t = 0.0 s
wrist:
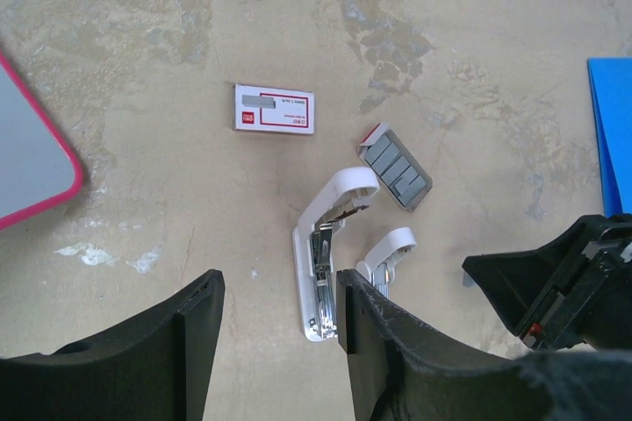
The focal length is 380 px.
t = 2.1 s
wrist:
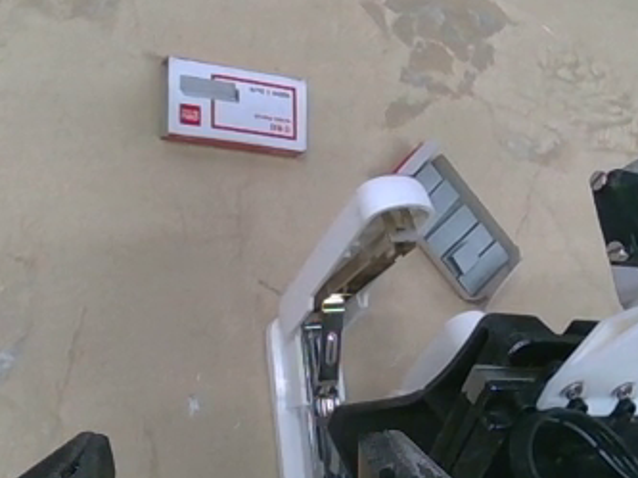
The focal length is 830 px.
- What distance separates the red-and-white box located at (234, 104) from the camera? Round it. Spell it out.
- Thirty-eight centimetres.
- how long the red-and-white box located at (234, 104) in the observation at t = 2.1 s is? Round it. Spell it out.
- Seven centimetres.
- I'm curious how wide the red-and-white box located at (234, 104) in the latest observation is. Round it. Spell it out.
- Four centimetres.
